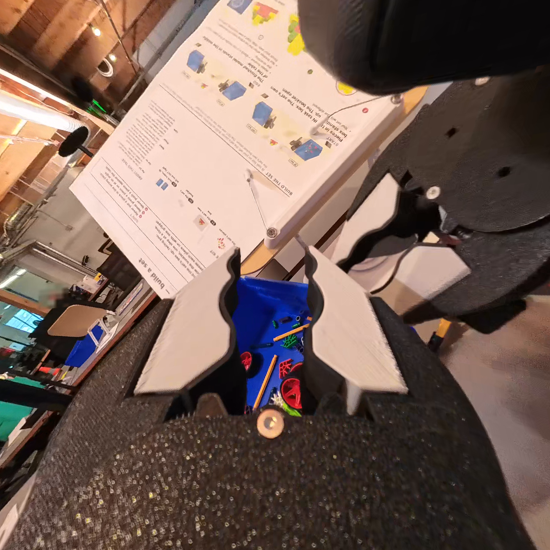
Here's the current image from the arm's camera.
Which has the lower depth value, the point at (203, 166) or the point at (450, 468)?
=> The point at (450, 468).
Straight-line distance, the point at (203, 166) to the point at (450, 468), in cm? Round it. Don't use digits.
=> Thirty-four centimetres.
Estimate depth: the point at (351, 404). Measure in cm. Round it. Don't use digits.
=> Six centimetres.
